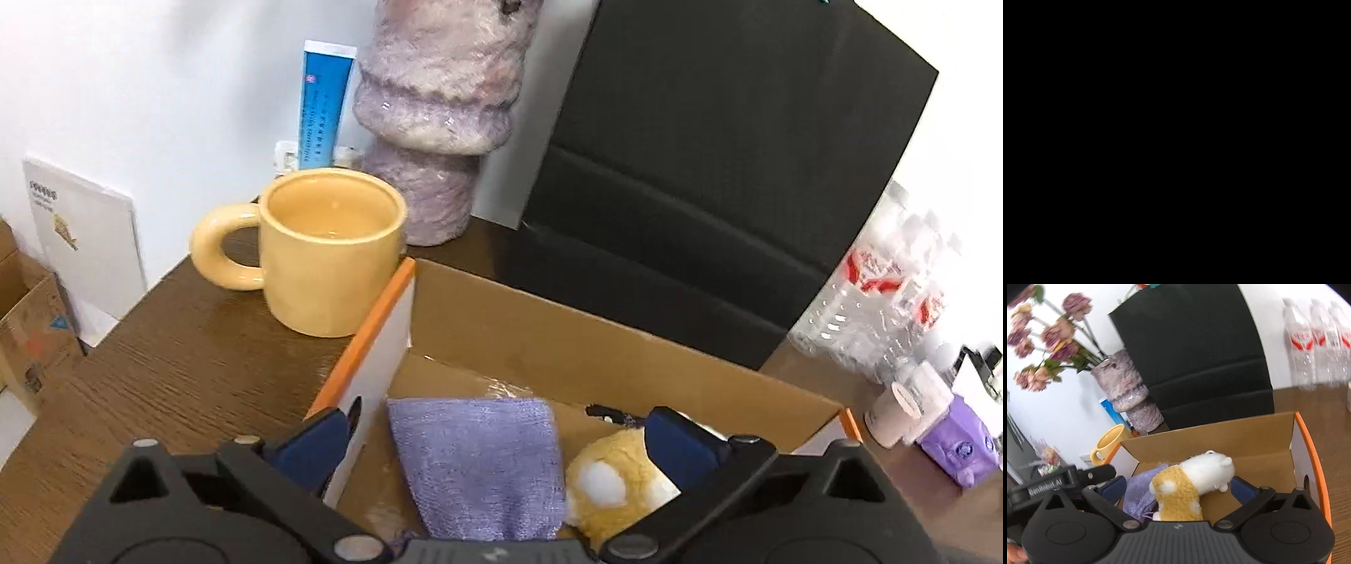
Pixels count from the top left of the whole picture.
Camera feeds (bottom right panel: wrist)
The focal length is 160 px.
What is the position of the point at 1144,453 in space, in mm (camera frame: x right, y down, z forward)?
(-71, 30, 325)

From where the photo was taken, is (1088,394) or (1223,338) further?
(1088,394)

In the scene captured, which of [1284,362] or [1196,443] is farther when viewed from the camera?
[1284,362]

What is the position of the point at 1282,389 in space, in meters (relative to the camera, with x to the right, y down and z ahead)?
(0.268, -0.131, 0.339)

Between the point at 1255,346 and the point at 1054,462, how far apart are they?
1781mm

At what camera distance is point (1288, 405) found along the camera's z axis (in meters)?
0.286

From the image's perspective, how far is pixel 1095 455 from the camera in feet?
1.280

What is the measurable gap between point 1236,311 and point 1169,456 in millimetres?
282

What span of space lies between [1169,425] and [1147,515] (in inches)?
9.28

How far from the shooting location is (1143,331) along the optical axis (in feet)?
0.815

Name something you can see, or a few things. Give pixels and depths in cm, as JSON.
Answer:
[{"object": "plush toy", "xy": [1191, 482], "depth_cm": 19.8}, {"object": "box", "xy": [1221, 444], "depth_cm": 24.8}, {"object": "pouch", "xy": [1140, 491], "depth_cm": 26.5}]

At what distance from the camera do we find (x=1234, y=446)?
24.1cm

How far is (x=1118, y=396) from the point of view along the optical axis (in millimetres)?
372

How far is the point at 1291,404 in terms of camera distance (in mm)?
286

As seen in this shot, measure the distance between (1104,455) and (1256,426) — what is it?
0.331 meters

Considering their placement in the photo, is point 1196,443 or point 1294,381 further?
point 1294,381

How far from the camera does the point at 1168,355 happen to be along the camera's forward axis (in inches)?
10.64

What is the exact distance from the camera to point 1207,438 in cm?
24.7
